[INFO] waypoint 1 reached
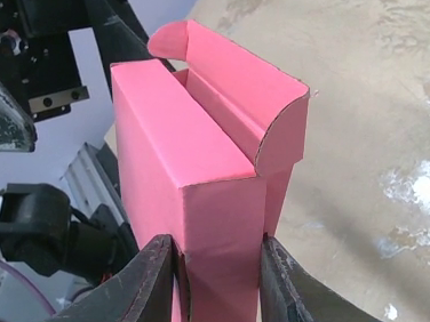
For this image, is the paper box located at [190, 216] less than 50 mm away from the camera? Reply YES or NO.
NO.

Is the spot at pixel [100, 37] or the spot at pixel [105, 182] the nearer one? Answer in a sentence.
That's the spot at pixel [100, 37].

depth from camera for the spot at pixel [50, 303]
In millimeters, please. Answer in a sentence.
I'd say 641 mm.

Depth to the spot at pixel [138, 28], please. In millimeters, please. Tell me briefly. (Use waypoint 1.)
Depth: 267 mm.

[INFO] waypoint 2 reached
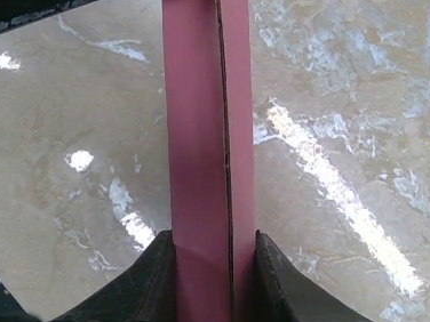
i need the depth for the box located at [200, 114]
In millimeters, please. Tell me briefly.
Roughly 130 mm.

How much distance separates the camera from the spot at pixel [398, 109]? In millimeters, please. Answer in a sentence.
It's roughly 213 mm from the lens.

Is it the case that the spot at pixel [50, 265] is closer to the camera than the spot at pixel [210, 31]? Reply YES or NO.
NO.

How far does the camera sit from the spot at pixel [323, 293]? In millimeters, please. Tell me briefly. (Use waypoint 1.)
Estimated at 89 mm.

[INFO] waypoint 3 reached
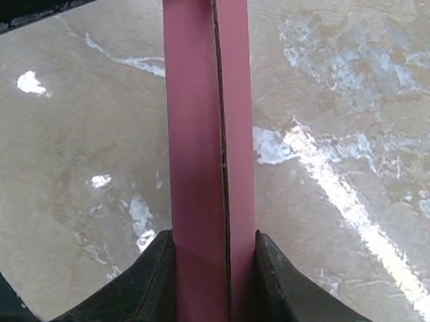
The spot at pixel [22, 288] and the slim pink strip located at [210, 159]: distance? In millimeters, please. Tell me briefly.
Straight line: 141 mm.

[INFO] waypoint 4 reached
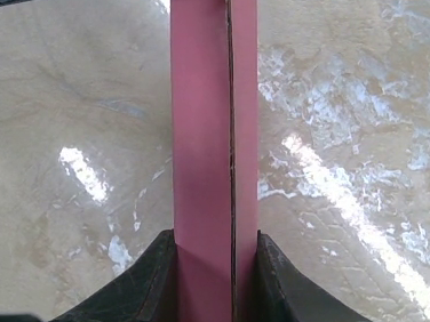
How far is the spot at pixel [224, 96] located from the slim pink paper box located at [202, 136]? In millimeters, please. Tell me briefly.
Straight line: 13 mm.

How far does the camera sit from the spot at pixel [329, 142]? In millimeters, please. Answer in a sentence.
It's 207 mm away.

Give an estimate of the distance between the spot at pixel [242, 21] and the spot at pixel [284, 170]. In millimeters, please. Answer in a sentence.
That's roughly 95 mm.

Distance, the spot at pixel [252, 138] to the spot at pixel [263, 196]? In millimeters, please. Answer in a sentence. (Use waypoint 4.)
The distance is about 79 mm.

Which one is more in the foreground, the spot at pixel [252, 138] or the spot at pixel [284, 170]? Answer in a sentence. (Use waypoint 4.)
The spot at pixel [252, 138] is nearer the lens.

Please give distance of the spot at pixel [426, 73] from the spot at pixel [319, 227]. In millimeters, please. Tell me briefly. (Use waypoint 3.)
About 88 mm.

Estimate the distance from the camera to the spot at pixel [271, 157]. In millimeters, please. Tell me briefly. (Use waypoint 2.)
214 mm from the camera.

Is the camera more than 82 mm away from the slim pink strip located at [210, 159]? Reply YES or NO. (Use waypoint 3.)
YES.

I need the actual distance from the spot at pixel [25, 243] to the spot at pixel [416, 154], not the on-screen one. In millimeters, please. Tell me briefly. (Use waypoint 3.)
Approximately 191 mm.

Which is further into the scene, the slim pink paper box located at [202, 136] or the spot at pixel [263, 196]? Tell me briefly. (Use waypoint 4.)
Looks like the spot at pixel [263, 196].

